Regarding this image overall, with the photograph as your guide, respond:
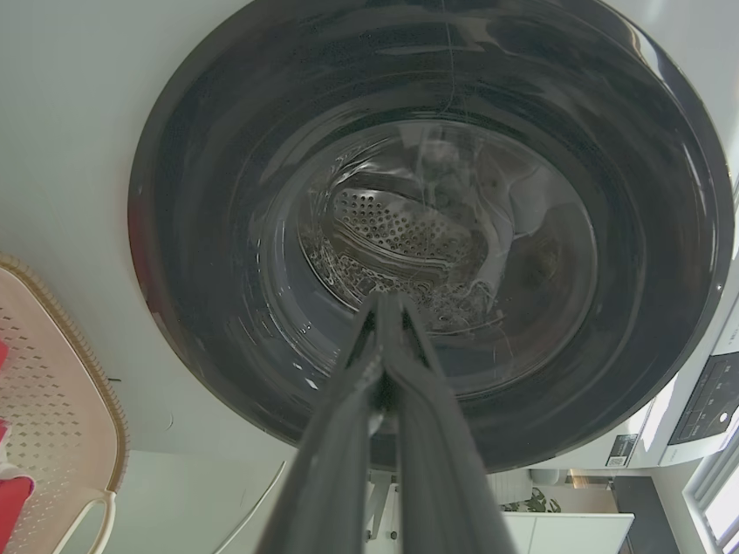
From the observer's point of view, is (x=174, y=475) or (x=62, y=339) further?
(x=174, y=475)

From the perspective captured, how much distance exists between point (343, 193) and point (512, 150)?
14.2cm

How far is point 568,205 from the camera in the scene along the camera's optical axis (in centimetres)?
31.5

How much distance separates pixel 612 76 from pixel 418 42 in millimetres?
122

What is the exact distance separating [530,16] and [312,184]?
0.636ft

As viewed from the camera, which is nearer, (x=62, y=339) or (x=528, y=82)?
(x=528, y=82)

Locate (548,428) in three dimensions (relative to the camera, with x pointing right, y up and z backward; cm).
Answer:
(18.0, -15.3, -41.8)

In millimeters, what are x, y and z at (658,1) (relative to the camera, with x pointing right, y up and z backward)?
(174, 167, -251)

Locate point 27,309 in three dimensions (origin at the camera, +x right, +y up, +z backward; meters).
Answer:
(-0.288, -0.027, -0.360)

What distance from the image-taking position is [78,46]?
31.4cm

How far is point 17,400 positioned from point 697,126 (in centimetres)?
61.8

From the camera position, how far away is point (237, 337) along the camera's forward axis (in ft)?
1.352

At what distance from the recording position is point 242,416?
45.7 cm

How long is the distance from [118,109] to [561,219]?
351mm

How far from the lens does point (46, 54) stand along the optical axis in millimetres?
319

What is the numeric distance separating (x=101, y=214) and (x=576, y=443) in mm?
497

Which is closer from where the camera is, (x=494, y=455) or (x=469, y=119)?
(x=469, y=119)

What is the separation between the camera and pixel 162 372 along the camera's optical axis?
478 mm

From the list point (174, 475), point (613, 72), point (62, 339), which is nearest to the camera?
point (613, 72)

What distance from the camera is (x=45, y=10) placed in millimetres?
304

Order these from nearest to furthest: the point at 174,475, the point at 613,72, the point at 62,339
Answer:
the point at 613,72 → the point at 62,339 → the point at 174,475

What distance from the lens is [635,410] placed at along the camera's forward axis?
1.258 feet

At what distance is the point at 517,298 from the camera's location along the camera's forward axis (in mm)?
391
